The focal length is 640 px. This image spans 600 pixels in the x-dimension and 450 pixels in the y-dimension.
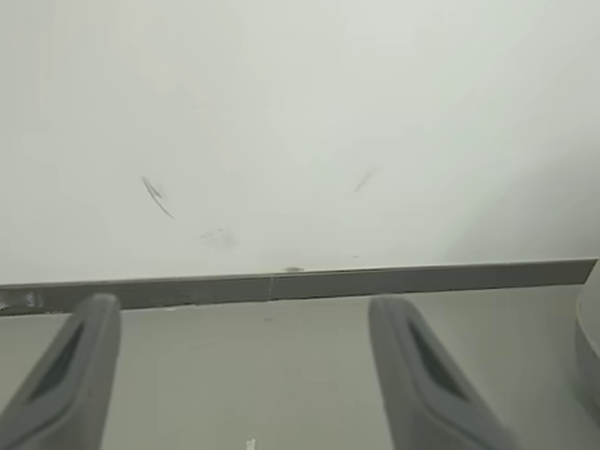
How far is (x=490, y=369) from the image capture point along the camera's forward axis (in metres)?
0.815

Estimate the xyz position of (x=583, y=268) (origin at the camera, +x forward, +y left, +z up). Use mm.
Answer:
(984, -429, -67)

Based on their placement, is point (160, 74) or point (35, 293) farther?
point (35, 293)

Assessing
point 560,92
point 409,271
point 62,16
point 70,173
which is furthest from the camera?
point 409,271

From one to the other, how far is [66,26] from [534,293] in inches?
28.99

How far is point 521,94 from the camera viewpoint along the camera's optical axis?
76.6cm

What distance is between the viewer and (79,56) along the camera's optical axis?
612 millimetres

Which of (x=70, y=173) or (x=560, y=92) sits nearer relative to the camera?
(x=70, y=173)

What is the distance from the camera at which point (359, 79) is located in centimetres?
70.3

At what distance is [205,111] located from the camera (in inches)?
26.84

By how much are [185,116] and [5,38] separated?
0.635 ft

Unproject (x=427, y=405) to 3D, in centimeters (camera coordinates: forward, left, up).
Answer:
(8.1, -1.6, -2.3)

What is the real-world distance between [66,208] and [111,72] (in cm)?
17.4

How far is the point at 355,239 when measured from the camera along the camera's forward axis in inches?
33.32

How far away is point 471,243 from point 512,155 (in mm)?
143

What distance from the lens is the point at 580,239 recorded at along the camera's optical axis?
952 millimetres

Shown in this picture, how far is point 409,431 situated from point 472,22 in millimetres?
678

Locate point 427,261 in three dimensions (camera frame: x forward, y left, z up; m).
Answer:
(0.904, -0.178, -0.052)

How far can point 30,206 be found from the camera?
69.7 cm

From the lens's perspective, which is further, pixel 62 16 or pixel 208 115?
pixel 208 115

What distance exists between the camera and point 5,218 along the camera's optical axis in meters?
0.696

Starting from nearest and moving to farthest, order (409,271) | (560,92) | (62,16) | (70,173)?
1. (62,16)
2. (70,173)
3. (560,92)
4. (409,271)

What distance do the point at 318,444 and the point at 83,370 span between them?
638 mm
